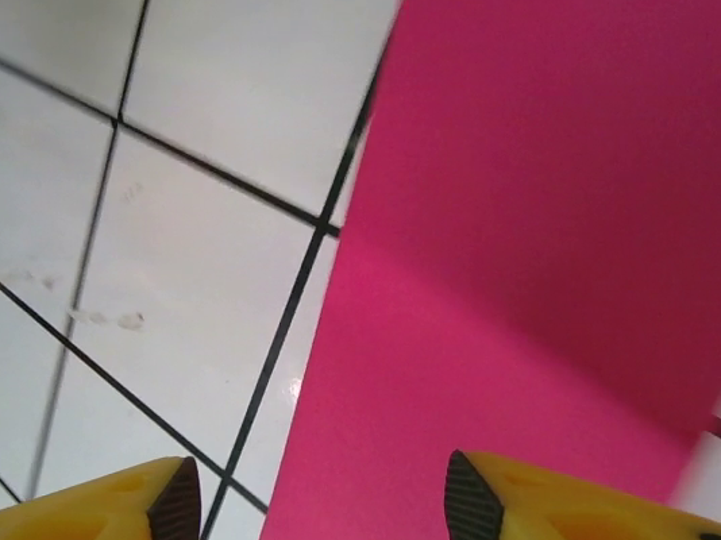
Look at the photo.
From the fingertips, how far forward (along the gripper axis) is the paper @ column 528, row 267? 5.4 centimeters
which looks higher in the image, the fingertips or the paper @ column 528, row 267 the paper @ column 528, row 267
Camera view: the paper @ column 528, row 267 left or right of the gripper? right
